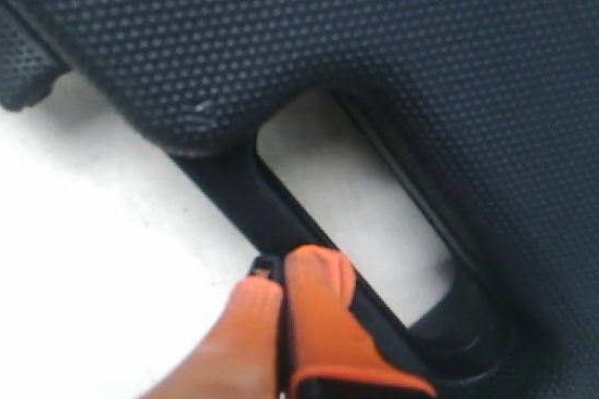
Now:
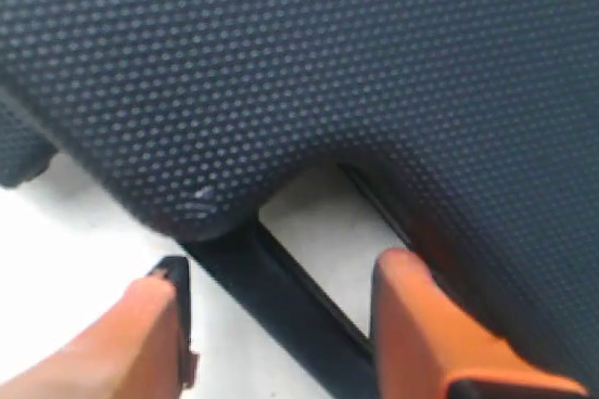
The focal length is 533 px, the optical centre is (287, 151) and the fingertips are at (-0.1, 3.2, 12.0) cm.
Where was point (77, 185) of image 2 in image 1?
[77, 116]
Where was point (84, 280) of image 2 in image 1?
[82, 210]
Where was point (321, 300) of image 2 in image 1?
[320, 235]
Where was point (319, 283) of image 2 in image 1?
[316, 220]
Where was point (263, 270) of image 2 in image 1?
[257, 193]
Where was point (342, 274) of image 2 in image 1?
[336, 216]
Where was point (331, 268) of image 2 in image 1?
[325, 209]
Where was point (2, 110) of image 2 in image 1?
[6, 30]
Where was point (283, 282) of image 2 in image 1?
[278, 210]
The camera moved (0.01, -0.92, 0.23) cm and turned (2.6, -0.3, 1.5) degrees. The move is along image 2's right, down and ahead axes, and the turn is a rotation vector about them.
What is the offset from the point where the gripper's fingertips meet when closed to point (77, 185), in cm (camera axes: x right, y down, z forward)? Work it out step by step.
Match in image 1: (77, 116)
Lens distortion: small
Corrected for the turn = (77, 116) rotated by (-2.6, 0.3, -1.5) degrees = (80, 146)
Disparity in y = 146 - 185 = -39 px
Pixels from centre = 146 - 151 = -5 px
Depth = (focal length · move down - pixels from centre · move ahead) / disparity = (533 · (-0.92) - (-5) · 0.23) / (-39) = (-490.36 - (-1.15)) / (-39) = -489.21 / (-39) = 12.5 cm
Right of the camera = (x - centre x) · depth / focal length = (77 - 287) · 12.5 / 533 = -4.9 cm
Down from the camera = (y - centre y) · depth / focal length = (185 - 151) · 12.5 / 533 = 0.8 cm
Offset = (right, down, depth) - fingertips = (-4.9, 0.8, 12.5) - (-0.1, 3.2, 12.0) = (-4.8, -2.4, 0.5) cm
Would the fingertips close on that exact spot? no
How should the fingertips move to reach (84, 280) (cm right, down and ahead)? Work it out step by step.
Match in image 1: (82, 210)
Lens distortion: small
Corrected for the turn = (82, 210) rotated by (-2.6, 0.3, -1.5) degrees = (86, 240)
Disparity in y = 240 - 280 = -40 px
Pixels from centre = 240 - 151 = 89 px
Depth = (focal length · move down - pixels from centre · move ahead) / disparity = (533 · (-0.92) - 89 · 0.23) / (-40) = (-490.36 - 20.47) / (-40) = -510.83 / (-40) = 12.8 cm
Right of the camera = (x - centre x) · depth / focal length = (84 - 287) · 12.8 / 533 = -4.9 cm
Down from the camera = (y - centre y) · depth / focal length = (280 - 151) · 12.8 / 533 = 3.1 cm
Offset = (right, down, depth) - fingertips = (-4.9, 3.1, 12.8) - (-0.1, 3.2, 12.0) = (-4.8, -0.1, 0.8) cm
Would the fingertips close on that exact spot? maybe
